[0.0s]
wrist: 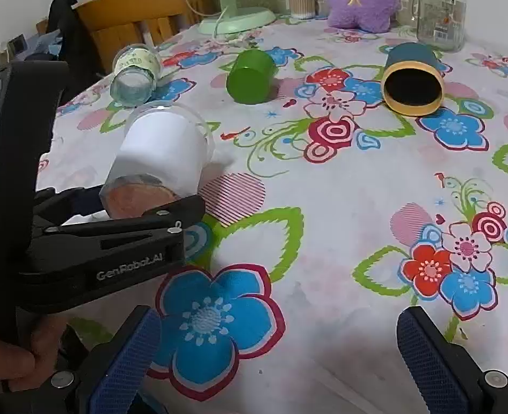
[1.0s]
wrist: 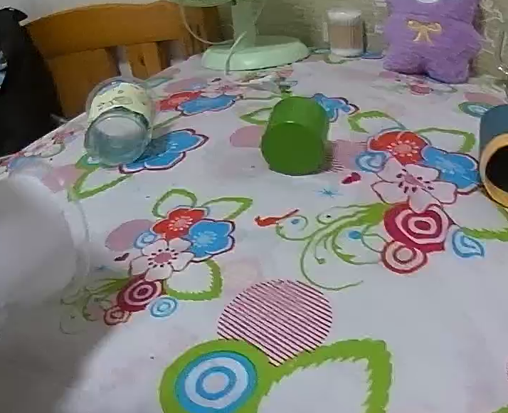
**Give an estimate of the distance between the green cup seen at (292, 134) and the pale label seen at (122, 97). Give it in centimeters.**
about 16.8cm

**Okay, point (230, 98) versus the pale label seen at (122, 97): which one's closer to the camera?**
the pale label seen at (122, 97)

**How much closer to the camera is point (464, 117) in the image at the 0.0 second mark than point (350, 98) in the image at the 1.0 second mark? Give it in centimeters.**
19.8cm

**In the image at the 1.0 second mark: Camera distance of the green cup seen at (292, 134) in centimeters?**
about 32.9cm

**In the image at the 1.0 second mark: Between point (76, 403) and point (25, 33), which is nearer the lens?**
point (76, 403)

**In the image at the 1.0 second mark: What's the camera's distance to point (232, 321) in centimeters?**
about 22.6cm

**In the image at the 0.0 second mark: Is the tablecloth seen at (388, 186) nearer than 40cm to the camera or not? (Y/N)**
Y

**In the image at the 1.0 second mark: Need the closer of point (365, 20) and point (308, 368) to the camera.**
point (308, 368)

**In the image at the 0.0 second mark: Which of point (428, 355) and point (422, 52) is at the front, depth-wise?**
point (428, 355)

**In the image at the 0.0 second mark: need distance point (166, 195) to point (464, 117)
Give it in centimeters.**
about 30.9cm

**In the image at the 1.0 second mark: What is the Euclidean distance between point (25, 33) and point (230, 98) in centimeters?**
about 79.0cm

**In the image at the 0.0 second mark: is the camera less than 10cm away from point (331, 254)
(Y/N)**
N

